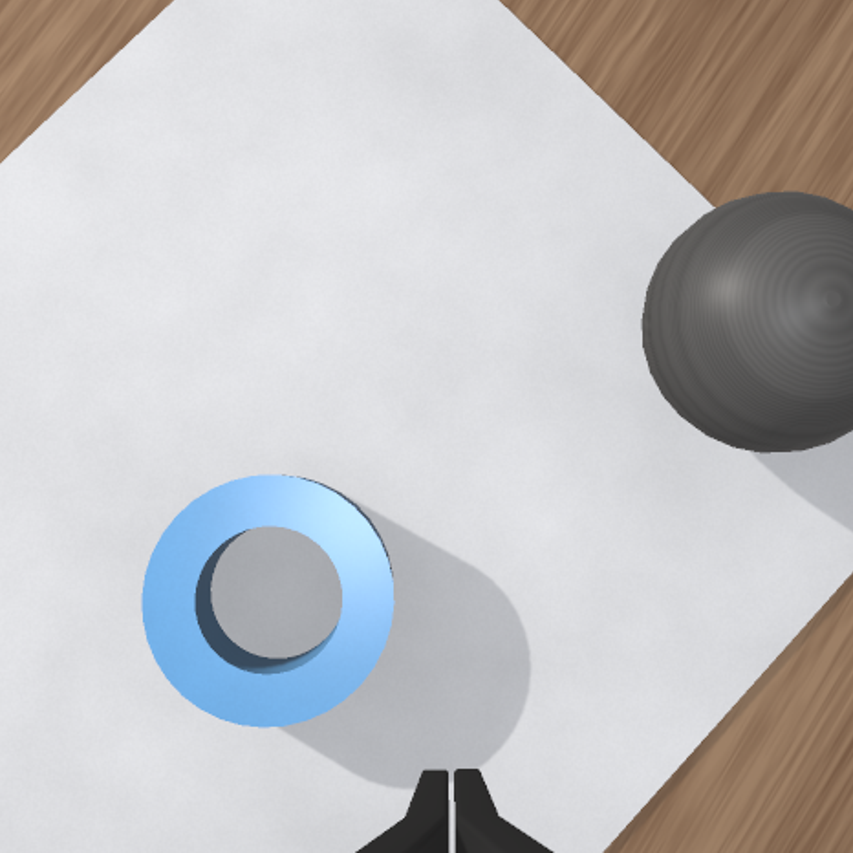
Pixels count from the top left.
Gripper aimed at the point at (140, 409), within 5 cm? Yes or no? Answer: no
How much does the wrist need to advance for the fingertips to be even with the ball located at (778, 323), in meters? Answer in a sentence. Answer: Along where the gripper points, the separation between its tips and the ball located at (778, 323) is 0.036 m.
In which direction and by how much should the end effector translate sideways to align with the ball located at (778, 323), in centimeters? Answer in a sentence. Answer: Lining my fingers up with the ball located at (778, 323) takes a sideways move of 6.3 cm right.
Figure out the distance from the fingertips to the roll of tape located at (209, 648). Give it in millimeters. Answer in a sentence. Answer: From the fingertips, the distance to the roll of tape located at (209, 648) comes to 82 mm.
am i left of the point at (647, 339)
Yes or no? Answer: yes
